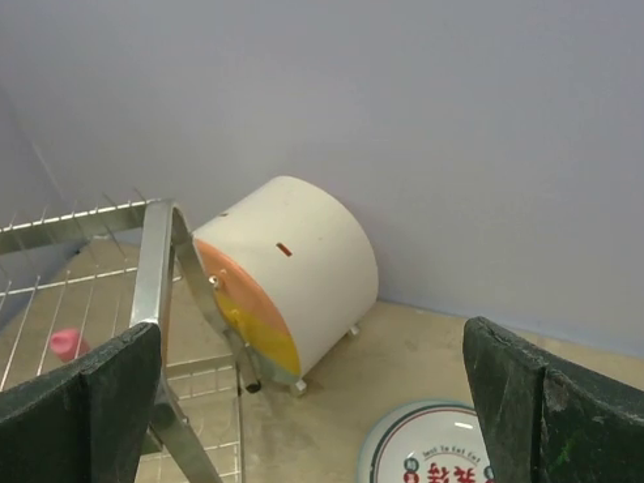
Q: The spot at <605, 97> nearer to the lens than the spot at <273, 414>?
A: Yes
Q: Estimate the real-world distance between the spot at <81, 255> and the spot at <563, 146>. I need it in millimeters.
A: ~917 mm
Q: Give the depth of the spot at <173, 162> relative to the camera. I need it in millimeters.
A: ~859 mm
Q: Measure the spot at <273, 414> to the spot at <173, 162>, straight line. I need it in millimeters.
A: ~441 mm
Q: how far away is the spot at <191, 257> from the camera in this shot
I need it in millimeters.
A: ~481 mm
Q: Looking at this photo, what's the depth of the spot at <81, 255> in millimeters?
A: ~1059 mm
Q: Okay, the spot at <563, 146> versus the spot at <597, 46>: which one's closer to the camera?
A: The spot at <597, 46>
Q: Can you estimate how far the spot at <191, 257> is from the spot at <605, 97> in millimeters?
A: ~449 mm
